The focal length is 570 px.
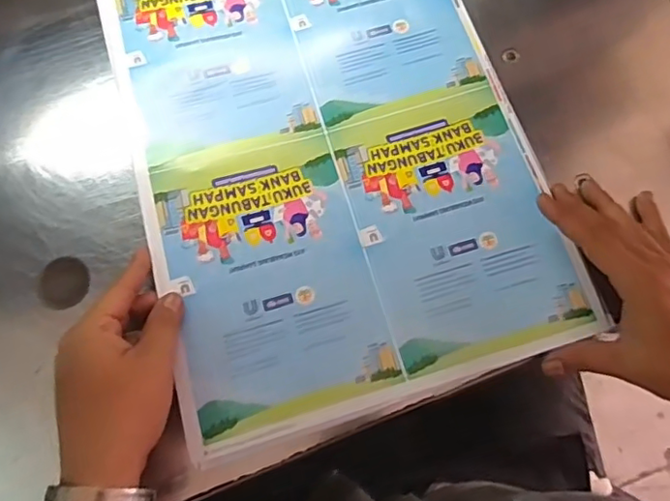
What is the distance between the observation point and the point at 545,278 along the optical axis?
448 millimetres

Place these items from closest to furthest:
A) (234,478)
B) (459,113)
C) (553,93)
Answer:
1. (234,478)
2. (459,113)
3. (553,93)

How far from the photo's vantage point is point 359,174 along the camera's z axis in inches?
18.94

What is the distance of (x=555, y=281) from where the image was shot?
0.447 metres

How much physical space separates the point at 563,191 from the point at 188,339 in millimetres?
319

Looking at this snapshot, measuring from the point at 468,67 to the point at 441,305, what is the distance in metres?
0.216

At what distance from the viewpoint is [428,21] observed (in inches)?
20.17

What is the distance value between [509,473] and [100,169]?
1.451 ft

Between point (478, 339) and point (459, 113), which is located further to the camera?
point (459, 113)

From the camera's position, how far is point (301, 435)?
1.403 feet

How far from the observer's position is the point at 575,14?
3.254ft

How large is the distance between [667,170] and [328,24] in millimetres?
863

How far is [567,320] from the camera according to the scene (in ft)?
1.452

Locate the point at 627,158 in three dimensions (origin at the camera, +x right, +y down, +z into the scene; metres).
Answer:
(0.580, -0.186, 1.122)

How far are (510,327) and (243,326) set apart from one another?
20.3 cm

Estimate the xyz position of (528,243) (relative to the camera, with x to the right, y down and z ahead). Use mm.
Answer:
(153, -7, 457)

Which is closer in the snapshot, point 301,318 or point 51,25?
point 301,318

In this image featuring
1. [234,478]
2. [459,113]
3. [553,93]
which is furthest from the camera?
[553,93]

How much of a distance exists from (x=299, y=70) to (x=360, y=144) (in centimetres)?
9.0

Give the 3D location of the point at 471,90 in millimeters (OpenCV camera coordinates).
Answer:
(120, -143, 495)

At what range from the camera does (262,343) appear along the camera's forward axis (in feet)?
1.445

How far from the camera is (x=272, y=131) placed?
48.9cm

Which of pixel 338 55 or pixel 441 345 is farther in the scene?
pixel 338 55
